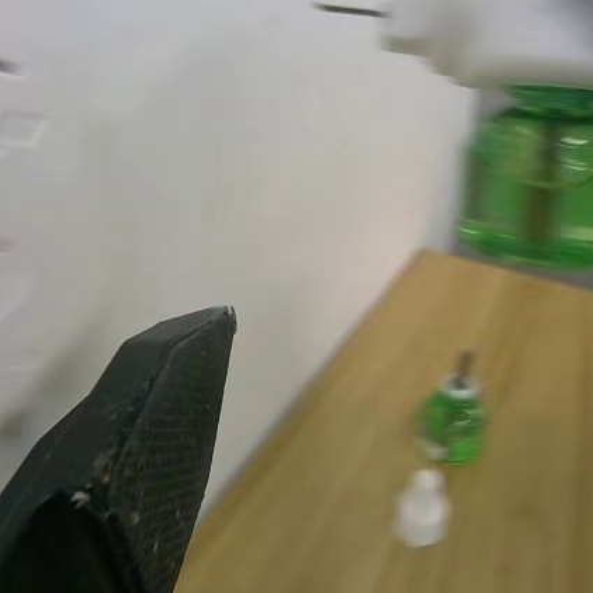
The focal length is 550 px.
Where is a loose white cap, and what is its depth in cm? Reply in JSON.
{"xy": [422, 510], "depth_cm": 29.5}
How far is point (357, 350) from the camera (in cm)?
44.1
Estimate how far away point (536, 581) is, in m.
0.283
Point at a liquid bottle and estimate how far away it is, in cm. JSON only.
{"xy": [451, 418], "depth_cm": 33.5}
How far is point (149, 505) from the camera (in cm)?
6.5
